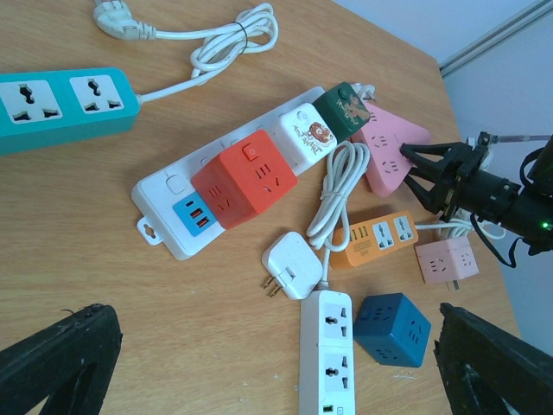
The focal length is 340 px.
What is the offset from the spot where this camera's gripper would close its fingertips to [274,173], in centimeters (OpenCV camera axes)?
(0.0, -6.1, 19.7)

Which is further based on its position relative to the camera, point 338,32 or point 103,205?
point 338,32

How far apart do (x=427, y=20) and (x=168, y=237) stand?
27.90 inches

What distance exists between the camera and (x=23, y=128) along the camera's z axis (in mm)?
246

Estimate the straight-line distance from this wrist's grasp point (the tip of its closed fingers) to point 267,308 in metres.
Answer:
0.265

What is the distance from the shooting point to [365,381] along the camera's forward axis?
1.291 feet

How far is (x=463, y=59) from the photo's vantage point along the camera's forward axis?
80.1 centimetres

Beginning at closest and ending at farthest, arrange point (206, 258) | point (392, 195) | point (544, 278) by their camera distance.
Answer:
point (206, 258), point (392, 195), point (544, 278)

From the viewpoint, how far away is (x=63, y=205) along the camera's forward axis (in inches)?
10.74

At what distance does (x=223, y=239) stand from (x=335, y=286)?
0.157 m

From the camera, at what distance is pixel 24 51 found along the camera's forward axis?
29.1 centimetres

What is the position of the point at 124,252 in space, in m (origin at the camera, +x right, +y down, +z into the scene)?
(-0.128, 0.040, 0.289)

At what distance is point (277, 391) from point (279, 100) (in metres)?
0.346

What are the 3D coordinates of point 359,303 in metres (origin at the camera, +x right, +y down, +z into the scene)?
(0.107, 0.123, 0.425)

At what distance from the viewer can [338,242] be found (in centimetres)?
39.5

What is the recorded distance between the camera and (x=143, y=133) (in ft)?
1.086

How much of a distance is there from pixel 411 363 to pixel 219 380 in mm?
214

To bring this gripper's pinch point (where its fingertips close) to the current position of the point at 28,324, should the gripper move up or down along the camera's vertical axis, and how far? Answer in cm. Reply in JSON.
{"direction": "down", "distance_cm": 5.1}

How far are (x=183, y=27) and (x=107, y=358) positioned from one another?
405 mm

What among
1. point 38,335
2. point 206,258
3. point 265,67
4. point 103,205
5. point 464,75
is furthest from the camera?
point 464,75

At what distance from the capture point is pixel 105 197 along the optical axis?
293mm

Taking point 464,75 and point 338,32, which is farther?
point 464,75

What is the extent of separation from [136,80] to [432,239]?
497mm

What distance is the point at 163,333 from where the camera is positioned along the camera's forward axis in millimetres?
286

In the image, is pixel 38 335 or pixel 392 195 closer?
pixel 38 335

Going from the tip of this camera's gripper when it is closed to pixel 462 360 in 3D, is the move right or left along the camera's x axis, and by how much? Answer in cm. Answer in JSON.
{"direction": "right", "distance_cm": 4.5}

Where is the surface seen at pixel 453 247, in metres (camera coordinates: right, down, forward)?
(0.258, 0.061, 0.483)
